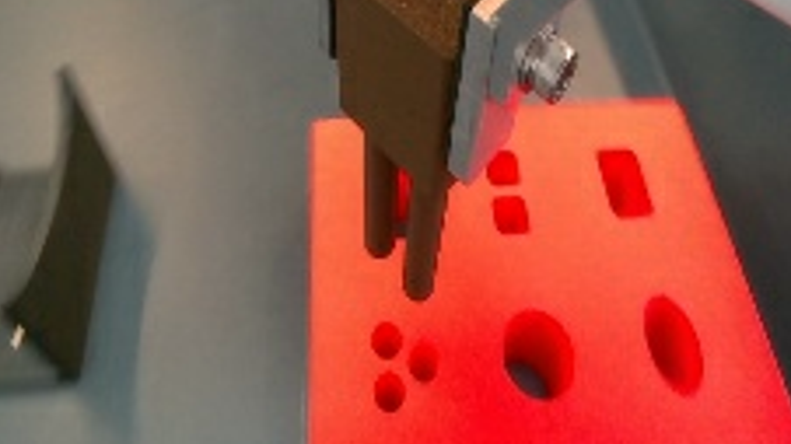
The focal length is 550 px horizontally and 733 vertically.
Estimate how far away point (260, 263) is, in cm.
35.1
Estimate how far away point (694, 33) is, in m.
0.392
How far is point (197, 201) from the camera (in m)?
0.373
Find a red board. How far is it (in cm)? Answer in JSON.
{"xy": [589, 375], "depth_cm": 26.5}
